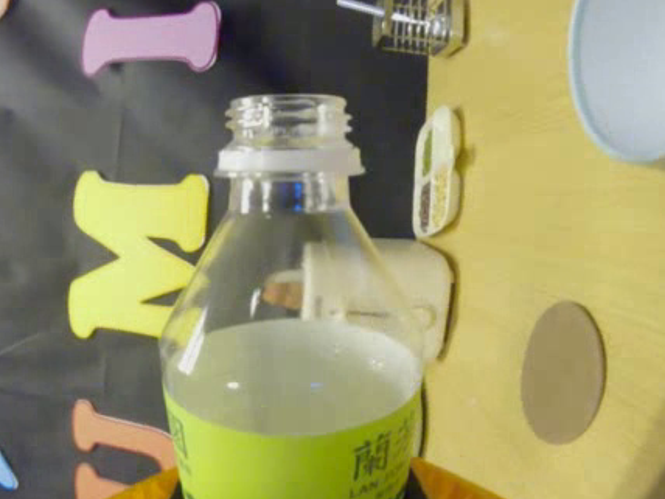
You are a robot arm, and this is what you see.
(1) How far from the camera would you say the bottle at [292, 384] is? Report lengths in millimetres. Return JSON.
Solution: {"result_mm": 92}
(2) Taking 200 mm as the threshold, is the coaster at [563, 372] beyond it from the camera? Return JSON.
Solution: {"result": true}
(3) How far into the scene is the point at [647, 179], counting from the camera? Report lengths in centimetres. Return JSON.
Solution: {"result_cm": 21.9}
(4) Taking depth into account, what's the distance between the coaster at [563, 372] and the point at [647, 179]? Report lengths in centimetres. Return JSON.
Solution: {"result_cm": 14.3}
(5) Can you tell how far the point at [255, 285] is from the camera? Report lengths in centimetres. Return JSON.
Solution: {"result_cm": 9.7}
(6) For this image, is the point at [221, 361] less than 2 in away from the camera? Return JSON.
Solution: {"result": false}
